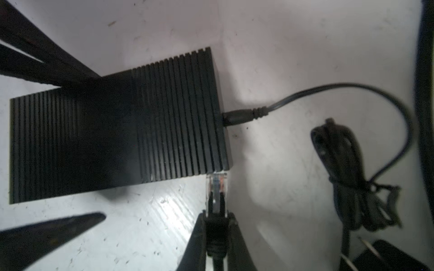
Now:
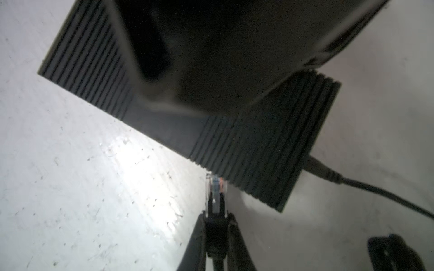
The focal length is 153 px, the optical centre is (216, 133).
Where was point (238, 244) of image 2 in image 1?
on the gripper
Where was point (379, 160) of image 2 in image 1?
[312, 117]
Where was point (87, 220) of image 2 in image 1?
[65, 207]
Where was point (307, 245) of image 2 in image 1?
[253, 208]
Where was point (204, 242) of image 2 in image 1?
on the gripper
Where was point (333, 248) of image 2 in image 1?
[278, 209]
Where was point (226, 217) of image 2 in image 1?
on the gripper
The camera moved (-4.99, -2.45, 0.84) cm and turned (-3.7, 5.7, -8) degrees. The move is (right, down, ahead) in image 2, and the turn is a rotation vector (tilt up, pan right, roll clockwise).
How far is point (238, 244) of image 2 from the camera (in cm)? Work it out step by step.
In image 1: it moves with the camera, so can't triangulate
Estimated depth ≈ 6.8 cm
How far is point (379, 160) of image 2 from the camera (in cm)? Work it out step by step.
In image 1: (312, 117)
Lens distortion: small
With the camera's turn undone = (312, 117) rotated by (3.7, -5.7, 8) degrees = (294, 120)
Shift in x = 294 − 379 = -85 px
Pixels from centre = 294 − 216 = 78 px
Depth = (focal length × move right − pixels from centre × move ahead) ÷ shift = (153 × (-4.99) − 78 × 0.84) ÷ (-85) = (-763.47 − 65.52) ÷ (-85) = -828.99 ÷ (-85) = 9.8 cm
